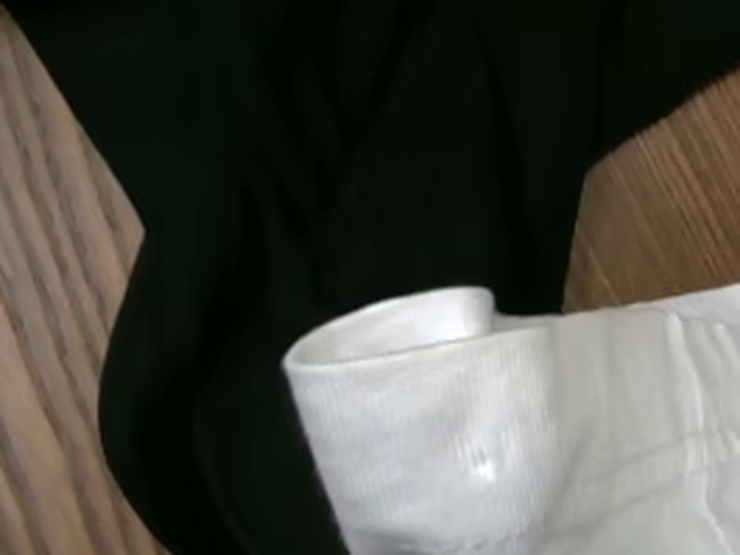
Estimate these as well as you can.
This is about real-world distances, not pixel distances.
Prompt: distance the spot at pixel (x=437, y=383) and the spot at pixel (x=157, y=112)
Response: 0.132 meters

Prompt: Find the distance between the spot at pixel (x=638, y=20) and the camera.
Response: 0.212 meters

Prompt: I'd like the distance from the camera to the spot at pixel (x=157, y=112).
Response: 0.212 meters

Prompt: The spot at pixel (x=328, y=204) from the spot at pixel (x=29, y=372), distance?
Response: 0.078 meters

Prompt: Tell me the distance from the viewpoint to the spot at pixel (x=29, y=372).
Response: 0.213 meters

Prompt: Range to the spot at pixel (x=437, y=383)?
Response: 0.102 meters

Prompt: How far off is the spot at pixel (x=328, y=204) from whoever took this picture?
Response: 0.195 meters

